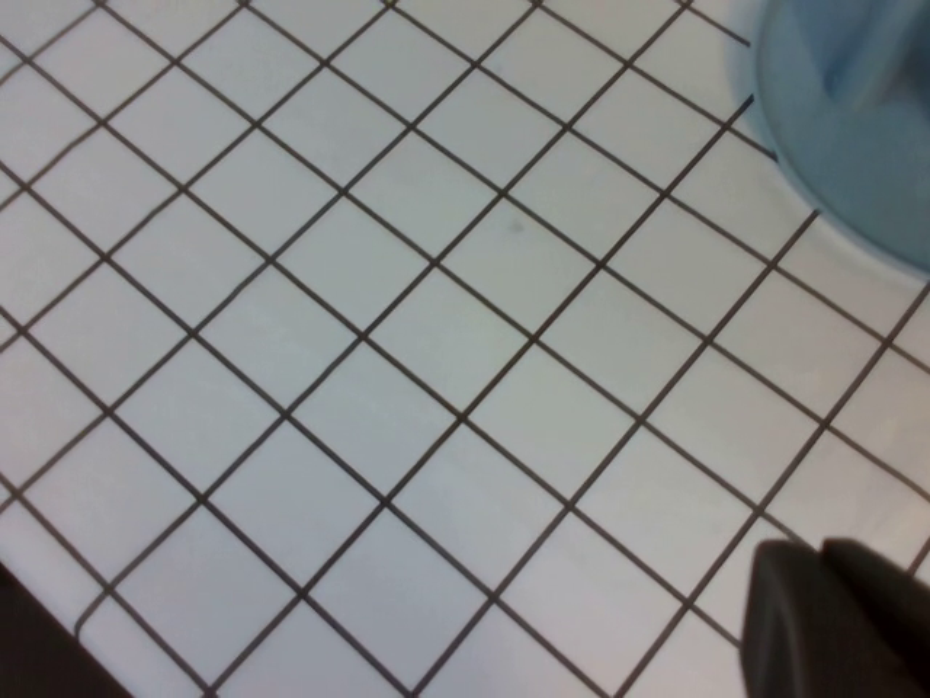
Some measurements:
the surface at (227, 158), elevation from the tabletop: 0 mm.
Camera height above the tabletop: 299 mm.
